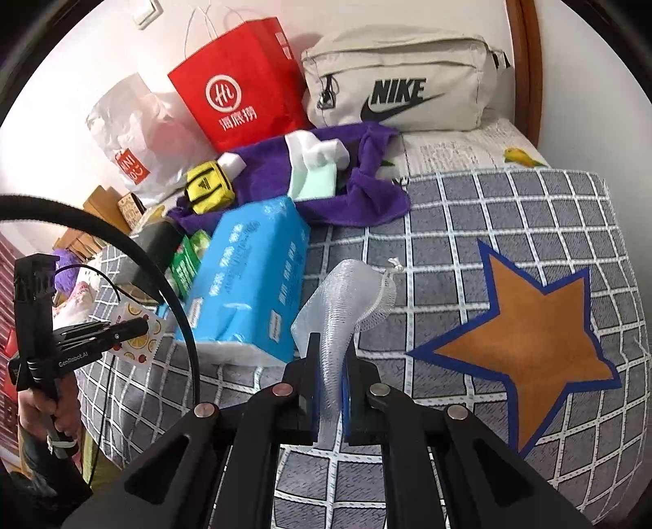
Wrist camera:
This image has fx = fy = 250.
Operator: Which is farther from the spot the photo was taken from, point column 288, row 65 or the grey checked bed near column 509, row 212? Answer in a sentence.
Robot: Out of point column 288, row 65 and the grey checked bed near column 509, row 212, the one further from the camera is point column 288, row 65.
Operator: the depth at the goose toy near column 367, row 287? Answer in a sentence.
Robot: The camera can't see the goose toy from here.
Operator: Point column 410, row 383 is further than point column 327, row 304 by how much? Answer in a sentence.
Robot: Relative to point column 327, row 304, point column 410, row 383 is further back by 3.2 centimeters.
Operator: The blue tissue pack closer than 40 centimeters to the lens?
Robot: Yes.
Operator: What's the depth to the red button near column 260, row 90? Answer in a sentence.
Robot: I don't see any red button in this image.
